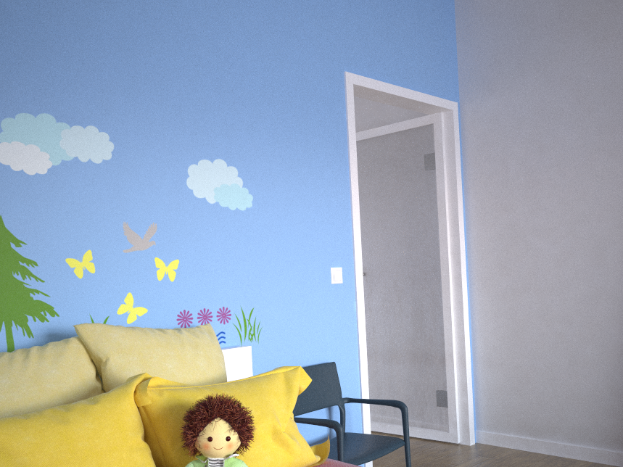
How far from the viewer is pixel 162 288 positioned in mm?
2496

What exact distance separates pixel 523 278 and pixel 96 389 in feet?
8.68

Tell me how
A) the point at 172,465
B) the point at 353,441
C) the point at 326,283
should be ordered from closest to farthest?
the point at 172,465
the point at 353,441
the point at 326,283

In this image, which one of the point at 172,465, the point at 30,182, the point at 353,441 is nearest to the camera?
the point at 172,465

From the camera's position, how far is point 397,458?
12.1 ft

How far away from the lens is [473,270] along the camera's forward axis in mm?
4009

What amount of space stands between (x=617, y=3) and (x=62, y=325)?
3137 millimetres

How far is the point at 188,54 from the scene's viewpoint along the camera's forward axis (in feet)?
8.81

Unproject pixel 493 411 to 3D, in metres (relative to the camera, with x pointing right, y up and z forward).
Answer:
(1.12, -1.09, 3.88)

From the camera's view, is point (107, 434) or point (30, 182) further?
point (30, 182)

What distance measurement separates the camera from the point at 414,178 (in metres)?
4.19

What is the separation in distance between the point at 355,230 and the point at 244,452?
177 centimetres

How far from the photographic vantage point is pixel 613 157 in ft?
11.3

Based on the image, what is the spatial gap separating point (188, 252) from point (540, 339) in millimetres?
2184

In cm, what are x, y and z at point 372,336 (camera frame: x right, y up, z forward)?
(42, -71, 438)

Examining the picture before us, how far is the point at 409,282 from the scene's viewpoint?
420cm

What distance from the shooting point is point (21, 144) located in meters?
2.17

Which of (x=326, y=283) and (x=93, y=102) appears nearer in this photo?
(x=93, y=102)

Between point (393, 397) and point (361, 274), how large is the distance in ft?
4.37

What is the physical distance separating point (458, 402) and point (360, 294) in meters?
1.19

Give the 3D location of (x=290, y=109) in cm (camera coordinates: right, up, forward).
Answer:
(-10, 58, 307)

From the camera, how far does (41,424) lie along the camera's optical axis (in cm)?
154

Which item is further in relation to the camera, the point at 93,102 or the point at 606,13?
the point at 606,13
